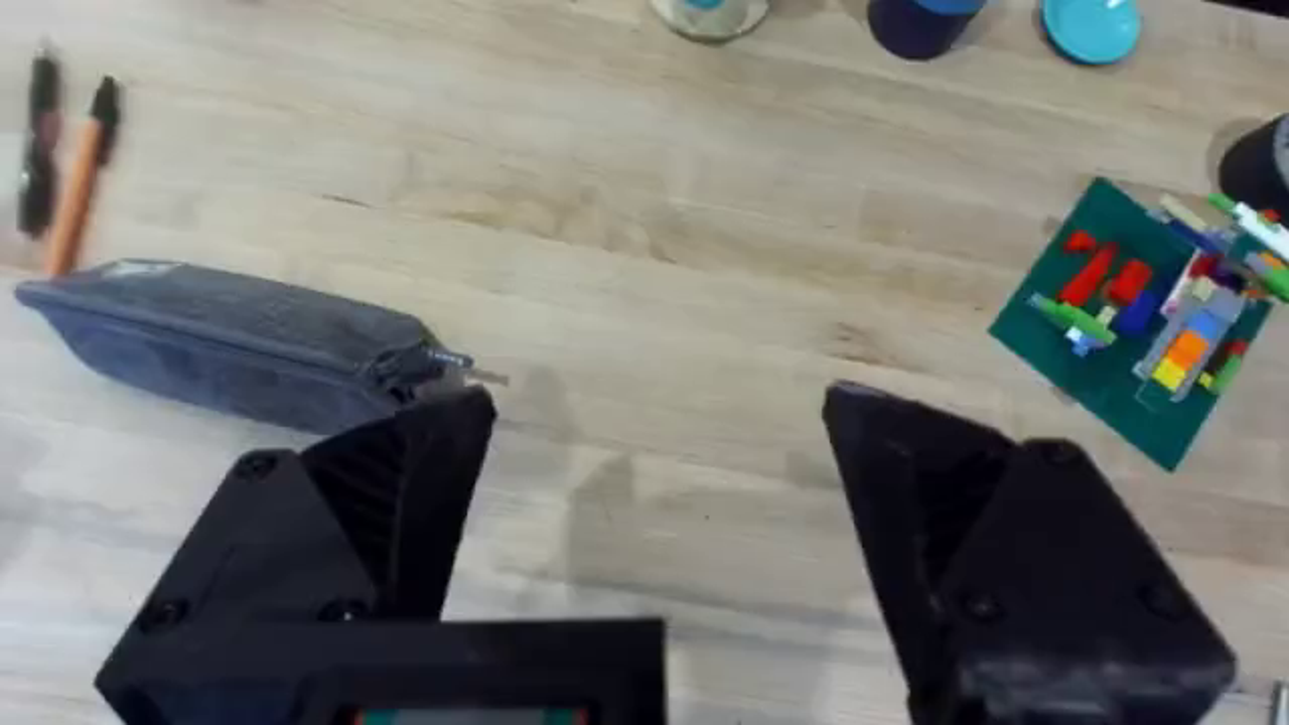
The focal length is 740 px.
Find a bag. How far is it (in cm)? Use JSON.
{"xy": [230, 347], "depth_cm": 39.5}
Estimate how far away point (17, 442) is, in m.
0.46
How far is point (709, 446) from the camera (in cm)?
49.7
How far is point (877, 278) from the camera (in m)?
0.53
